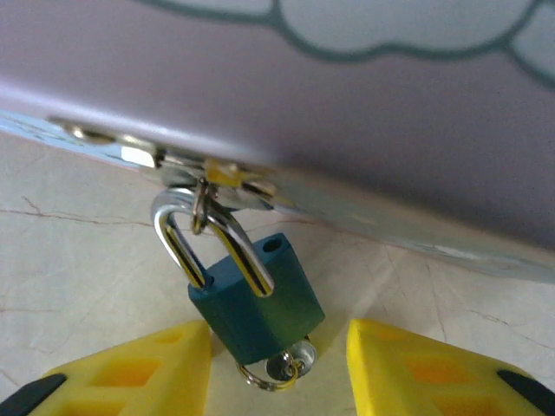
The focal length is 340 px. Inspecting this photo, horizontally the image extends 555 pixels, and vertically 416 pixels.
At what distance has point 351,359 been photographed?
90 millimetres

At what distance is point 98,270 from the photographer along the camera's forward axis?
98 mm

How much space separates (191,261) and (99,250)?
41 mm

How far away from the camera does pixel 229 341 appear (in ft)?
0.264

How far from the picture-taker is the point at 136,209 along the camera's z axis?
0.099 meters

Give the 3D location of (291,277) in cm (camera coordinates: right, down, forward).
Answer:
(0.4, 1.6, 7.8)

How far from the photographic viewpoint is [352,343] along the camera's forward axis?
88 millimetres

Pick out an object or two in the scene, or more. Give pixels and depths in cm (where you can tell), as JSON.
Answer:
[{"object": "light-blue box", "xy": [347, 104]}, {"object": "metal hasp", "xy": [165, 160]}, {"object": "padlock", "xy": [260, 303], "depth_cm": 7.6}, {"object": "thin wire ring", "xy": [256, 374]}, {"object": "bright silver shackle", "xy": [173, 234], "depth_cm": 6.9}, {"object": "key", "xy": [299, 357], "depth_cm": 9.1}]

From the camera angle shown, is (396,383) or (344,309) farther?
(344,309)

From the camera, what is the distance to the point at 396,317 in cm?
9.4

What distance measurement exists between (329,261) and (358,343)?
0.077 feet

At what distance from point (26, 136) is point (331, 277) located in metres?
0.099

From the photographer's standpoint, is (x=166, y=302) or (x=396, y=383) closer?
(x=396, y=383)

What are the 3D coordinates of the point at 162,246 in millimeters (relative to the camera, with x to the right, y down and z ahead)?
(-32, 11, 98)

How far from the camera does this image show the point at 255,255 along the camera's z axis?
0.222 ft

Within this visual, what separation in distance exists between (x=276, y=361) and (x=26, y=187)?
0.088 metres

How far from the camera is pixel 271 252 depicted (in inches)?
3.03
